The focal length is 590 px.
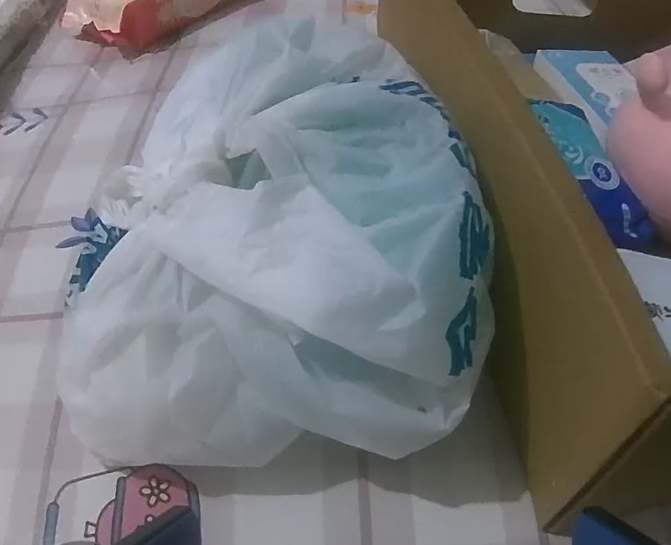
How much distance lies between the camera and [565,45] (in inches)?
17.34

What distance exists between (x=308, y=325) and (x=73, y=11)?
0.500 m

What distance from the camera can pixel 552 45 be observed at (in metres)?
0.440

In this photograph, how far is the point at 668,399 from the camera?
0.415 feet

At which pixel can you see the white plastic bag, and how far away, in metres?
(288,265), 0.177 metres

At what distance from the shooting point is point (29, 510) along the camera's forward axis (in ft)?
0.739

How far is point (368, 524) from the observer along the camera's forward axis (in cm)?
22.1

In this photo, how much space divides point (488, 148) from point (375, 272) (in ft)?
0.296

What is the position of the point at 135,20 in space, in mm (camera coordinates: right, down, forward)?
(-179, -230, 469)

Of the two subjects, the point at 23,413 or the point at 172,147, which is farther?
the point at 23,413

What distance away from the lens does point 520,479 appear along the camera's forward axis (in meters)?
0.229

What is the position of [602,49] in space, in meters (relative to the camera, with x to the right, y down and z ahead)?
(0.221, -0.201, 0.442)

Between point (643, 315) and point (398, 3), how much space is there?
28.6 cm

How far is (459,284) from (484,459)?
3.90 inches

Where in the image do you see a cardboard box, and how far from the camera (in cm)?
(586, 344), 16.5 cm

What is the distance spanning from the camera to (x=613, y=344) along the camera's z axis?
14.7cm

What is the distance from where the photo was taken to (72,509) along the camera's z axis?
0.226m

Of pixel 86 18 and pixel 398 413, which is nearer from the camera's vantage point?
pixel 398 413

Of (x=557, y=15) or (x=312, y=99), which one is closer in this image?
(x=312, y=99)
